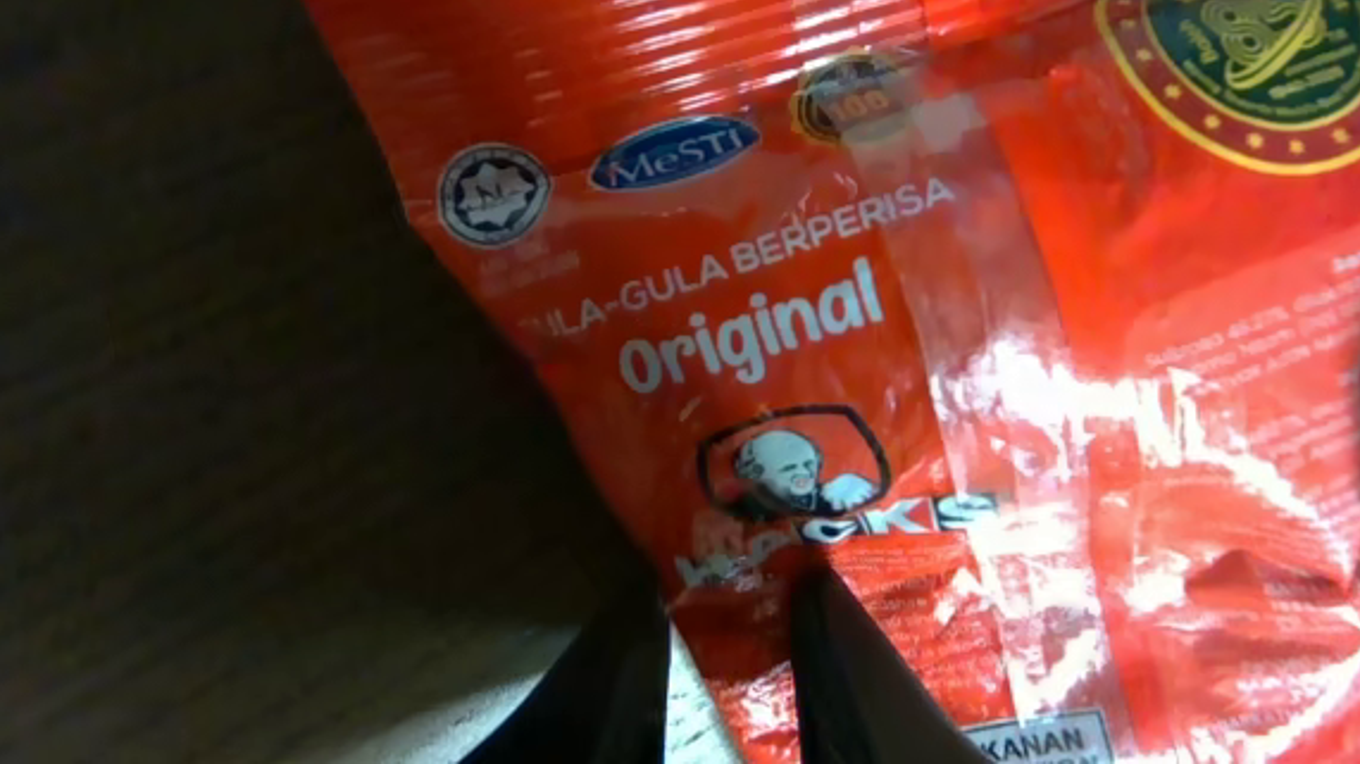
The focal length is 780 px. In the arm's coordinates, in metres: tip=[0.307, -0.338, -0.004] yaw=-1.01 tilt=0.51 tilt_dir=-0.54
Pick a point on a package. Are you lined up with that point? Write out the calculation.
Package: pixel (908, 191)
Spot straight below the gripper: (713, 610)
Gap right in the picture ≈ 0.012 m
Gap up in the picture ≈ 0.051 m
Picture right, in the arm's axes = (cos(yaw), sin(yaw)) = (cos(-1.01), sin(-1.01)) = (0.532, -0.847)
Picture up, in the arm's axes = (-sin(yaw), cos(yaw)) = (0.847, 0.532)
Move = gap right × picture right + gap up × picture up = 0.012 × (0.532, -0.847) + 0.051 × (0.847, 0.532) = (0.050, 0.017) m
New position = tip + move = (0.307, -0.338) + (0.050, 0.017) = (0.357, -0.321) m
Distance to move = √(0.050² + 0.017²) = 0.053 m
Lined up (within 0.02 m)? 0.053 ≥ 0.02, so no
